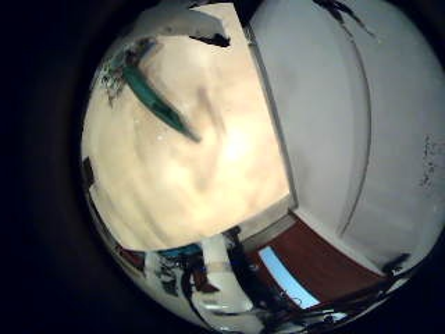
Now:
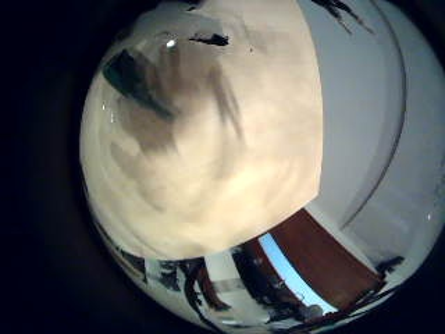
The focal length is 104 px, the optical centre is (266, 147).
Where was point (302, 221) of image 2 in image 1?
[301, 234]
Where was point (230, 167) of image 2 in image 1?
[222, 164]
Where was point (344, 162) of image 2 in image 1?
[328, 171]
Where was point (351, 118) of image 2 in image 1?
[327, 132]
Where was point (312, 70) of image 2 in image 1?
[262, 113]
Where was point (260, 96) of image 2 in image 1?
[234, 132]
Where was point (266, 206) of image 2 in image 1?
[244, 192]
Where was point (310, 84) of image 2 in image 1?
[262, 121]
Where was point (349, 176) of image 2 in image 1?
[336, 183]
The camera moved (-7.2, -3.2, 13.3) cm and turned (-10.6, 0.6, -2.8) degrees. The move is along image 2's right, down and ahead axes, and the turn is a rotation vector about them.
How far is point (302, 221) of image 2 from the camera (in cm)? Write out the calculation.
In image 1: (301, 234)
Lens distortion: too large to triangulate
Depth ≈ 107.6 cm
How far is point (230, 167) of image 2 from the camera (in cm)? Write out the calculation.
In image 1: (222, 164)
Lens distortion: small
With the camera's turn undone = (222, 164) rotated by (10.6, -0.6, 2.8) degrees = (221, 142)
Shift in y = 142 - 167 = -25 px
Pixels from centre = 142 - 147 = -5 px
Depth = (focal length · move down - pixels from centre · move ahead) / shift = (104 · (-3.2) - (-5) · 13.3) / (-25) = (-332.8 - (-66.5)) / (-25) = -266.3 / (-25) = 10.7 cm
